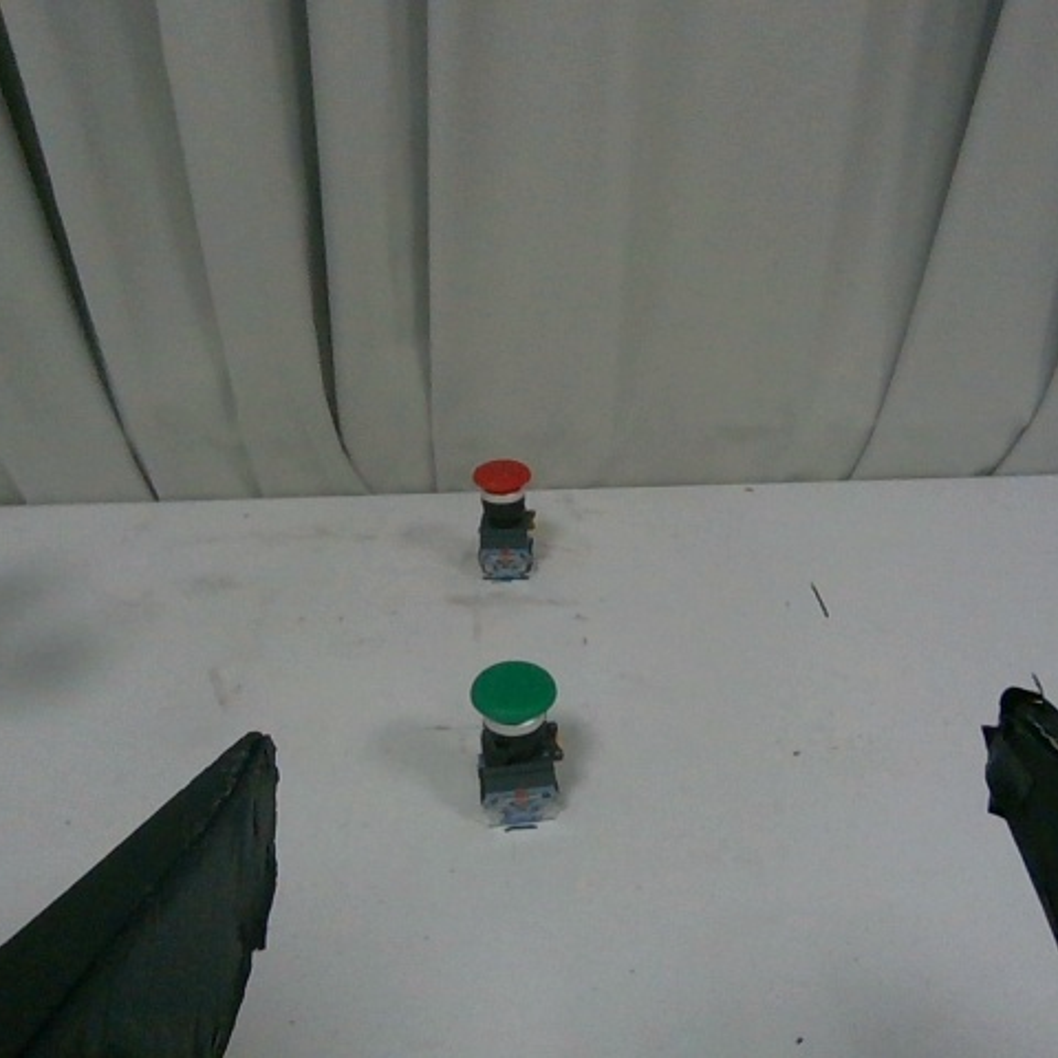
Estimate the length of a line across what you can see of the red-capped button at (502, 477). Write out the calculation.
Physical size ≈ 3.7 cm
Edges: (474, 477), (530, 477)
Apparent size = 530 − 474 = 56 px
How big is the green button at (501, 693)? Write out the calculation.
Physical size ≈ 3.8 cm
Edges: (470, 693), (554, 693)
Apparent size = 554 − 470 = 84 px
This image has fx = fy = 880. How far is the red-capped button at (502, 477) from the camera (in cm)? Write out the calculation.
Depth = focal length × physical size ÷ apparent size = 880 × 3.7 ÷ 56 = 58.1 cm
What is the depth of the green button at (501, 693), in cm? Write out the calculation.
Depth = focal length × physical size ÷ apparent size = 880 × 3.8 ÷ 84 = 39.8 cm
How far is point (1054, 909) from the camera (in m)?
0.090
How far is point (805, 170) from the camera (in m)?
0.560
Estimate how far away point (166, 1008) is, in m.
0.075
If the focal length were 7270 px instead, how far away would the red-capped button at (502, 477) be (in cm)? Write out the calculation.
Depth = focal length × physical size ÷ apparent size = 7270 × 3.7 ÷ 56 = 480.3 cm
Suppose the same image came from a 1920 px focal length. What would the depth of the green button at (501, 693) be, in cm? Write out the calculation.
Depth = focal length × physical size ÷ apparent size = 1920 × 3.8 ÷ 84 = 86.9 cm
